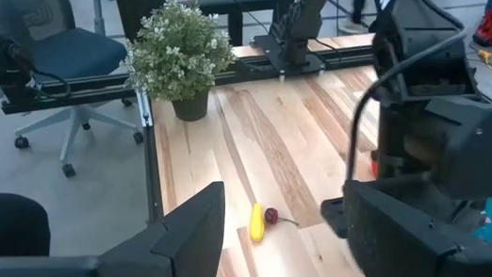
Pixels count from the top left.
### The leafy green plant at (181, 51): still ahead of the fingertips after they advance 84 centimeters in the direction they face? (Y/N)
N

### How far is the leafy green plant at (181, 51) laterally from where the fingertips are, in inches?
Left 5.2 inches

